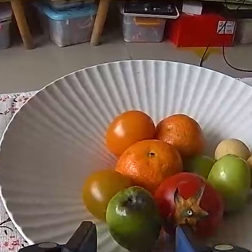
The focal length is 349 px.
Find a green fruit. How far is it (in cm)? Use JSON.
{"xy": [131, 217], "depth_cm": 16.0}
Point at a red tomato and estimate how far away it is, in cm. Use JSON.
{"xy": [190, 206], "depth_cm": 16.8}
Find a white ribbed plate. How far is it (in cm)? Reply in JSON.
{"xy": [33, 154], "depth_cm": 21.5}
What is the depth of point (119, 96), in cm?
27.5
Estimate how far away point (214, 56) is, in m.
1.15
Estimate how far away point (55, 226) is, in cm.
17.7
